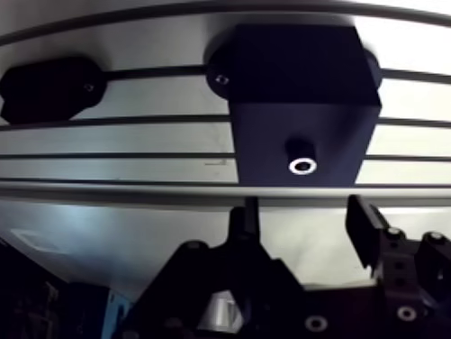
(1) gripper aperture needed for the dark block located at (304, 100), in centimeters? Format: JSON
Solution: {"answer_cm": 7.3}
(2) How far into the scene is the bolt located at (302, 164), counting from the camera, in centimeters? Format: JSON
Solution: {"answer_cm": 18.9}
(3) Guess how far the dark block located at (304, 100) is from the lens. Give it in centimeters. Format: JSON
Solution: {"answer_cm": 15.8}
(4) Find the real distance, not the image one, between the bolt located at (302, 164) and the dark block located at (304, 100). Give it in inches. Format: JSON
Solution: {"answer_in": 1.7}
